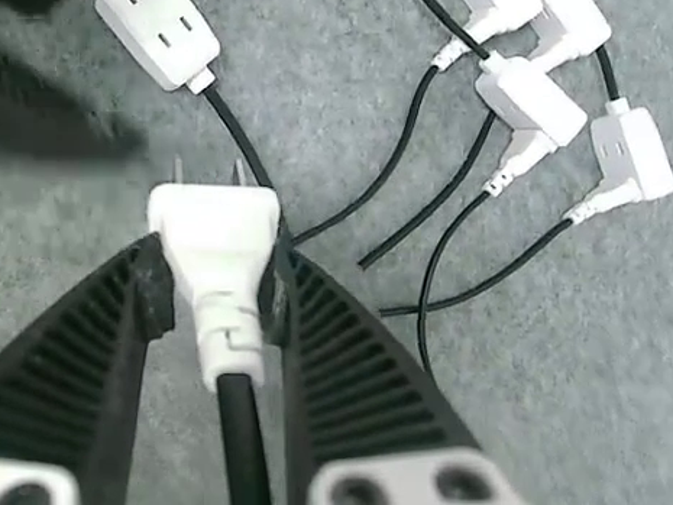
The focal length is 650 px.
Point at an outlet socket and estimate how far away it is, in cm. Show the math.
Position in the image: (157, 23)
Endpoints: (127, 48), (190, 0)
Span in the image = √((190 - 127)² + (48 - 0)²) = 79 px
Real span ≈ 3.3 cm
Distance from the camera = focal length · real span / span in the image = 650 · 3.3 / 79 = 27.2 cm
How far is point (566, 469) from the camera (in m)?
0.362
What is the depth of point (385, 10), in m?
0.333
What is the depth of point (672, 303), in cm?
40.1
